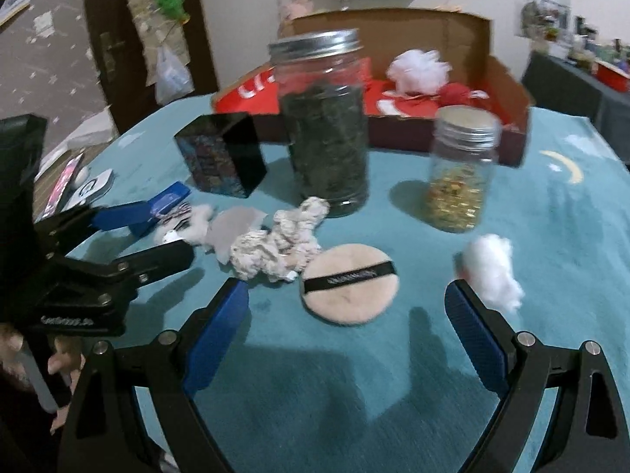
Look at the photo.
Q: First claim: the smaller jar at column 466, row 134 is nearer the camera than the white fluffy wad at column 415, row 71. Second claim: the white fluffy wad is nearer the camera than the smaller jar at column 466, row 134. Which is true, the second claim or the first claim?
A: the first claim
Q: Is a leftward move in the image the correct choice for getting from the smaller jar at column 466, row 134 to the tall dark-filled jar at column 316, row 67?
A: yes
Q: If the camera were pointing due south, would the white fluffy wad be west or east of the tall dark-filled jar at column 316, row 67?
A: west
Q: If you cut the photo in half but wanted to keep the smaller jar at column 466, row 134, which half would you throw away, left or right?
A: left
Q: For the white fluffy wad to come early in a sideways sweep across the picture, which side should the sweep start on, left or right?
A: right
